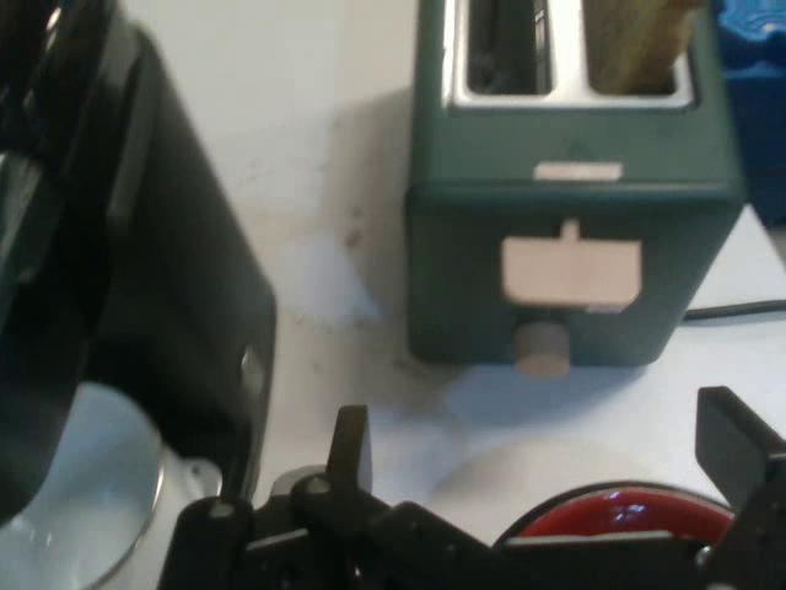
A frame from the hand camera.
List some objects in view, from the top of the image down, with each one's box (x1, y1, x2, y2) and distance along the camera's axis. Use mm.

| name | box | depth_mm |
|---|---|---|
| black coffee machine | [0, 0, 275, 525] | 249 |
| bread slice | [583, 0, 707, 95] | 307 |
| green toaster | [405, 0, 745, 376] | 286 |

